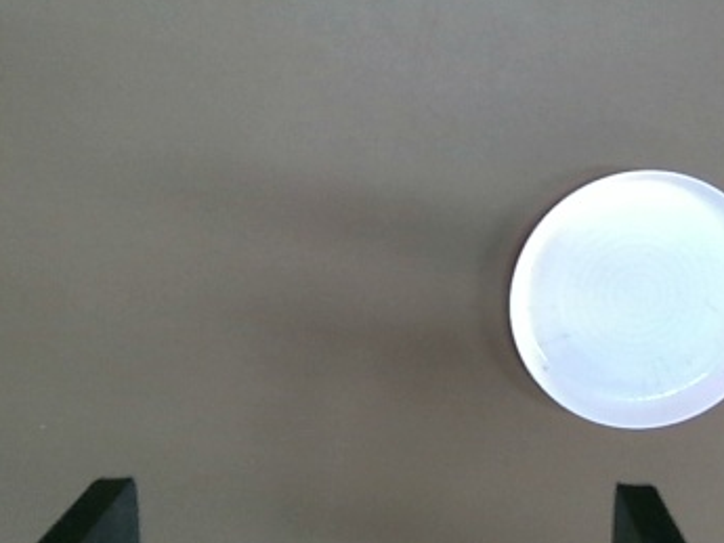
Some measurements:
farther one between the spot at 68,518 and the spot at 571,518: the spot at 571,518
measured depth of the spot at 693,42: 525 mm
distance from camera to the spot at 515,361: 585 mm
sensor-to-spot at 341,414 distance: 603 mm
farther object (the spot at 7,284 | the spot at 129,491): the spot at 7,284
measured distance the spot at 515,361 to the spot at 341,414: 132 mm
